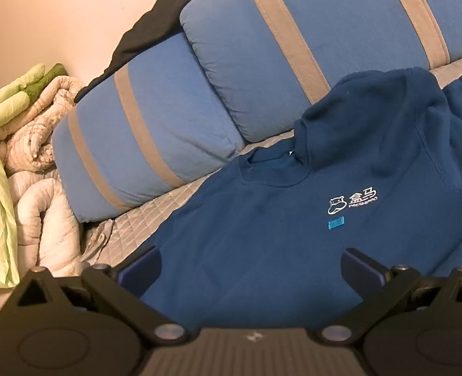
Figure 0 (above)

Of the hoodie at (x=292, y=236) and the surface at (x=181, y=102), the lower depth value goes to the hoodie at (x=292, y=236).
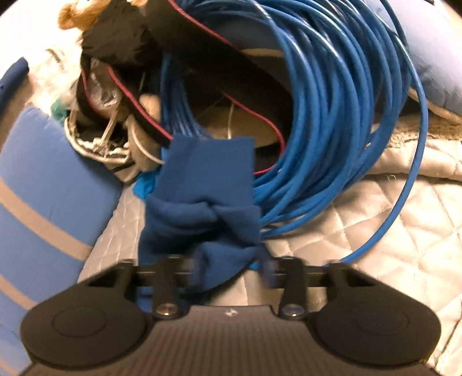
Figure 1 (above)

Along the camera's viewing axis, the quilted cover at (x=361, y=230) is 0.132 metres out.
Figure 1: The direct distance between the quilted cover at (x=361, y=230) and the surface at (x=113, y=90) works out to 0.376 metres.
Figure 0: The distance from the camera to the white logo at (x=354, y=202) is 0.291 metres.
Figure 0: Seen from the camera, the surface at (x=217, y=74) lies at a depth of 0.502 metres.
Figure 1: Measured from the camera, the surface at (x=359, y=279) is 0.073 metres away.
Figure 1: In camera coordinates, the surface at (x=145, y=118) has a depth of 0.212 metres.
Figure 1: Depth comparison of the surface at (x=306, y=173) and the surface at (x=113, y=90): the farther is the surface at (x=113, y=90).
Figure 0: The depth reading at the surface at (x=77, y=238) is 0.738 metres.
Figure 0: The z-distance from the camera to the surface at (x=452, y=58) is 0.321 metres.
